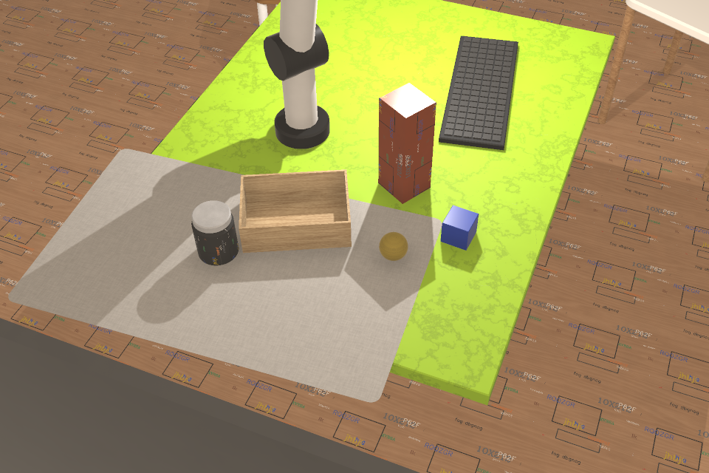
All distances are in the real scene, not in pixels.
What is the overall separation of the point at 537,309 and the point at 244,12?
169.4cm

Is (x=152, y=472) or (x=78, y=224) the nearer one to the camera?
(x=152, y=472)

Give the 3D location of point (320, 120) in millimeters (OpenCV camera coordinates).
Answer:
(-67, -232, 1672)

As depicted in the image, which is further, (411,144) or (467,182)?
(467,182)

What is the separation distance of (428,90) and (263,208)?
0.478 m

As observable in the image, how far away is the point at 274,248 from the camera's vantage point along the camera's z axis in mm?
1480

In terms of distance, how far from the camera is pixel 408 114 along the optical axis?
55.64 inches

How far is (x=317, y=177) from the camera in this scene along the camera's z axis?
1.537 metres

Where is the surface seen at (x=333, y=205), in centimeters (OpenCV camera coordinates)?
(-3.9, -5.8, 155.6)

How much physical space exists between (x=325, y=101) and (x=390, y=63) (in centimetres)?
19.3

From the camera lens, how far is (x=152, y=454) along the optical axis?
0.955 meters

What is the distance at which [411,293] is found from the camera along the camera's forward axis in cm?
141.7

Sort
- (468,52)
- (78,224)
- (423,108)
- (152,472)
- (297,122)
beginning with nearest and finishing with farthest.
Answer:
(152,472), (423,108), (78,224), (297,122), (468,52)

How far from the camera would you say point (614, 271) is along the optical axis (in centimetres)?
230.6

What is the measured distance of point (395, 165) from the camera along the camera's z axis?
4.959ft

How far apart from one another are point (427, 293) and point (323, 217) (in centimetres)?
25.3

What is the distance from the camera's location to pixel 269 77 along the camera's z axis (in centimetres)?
182.5
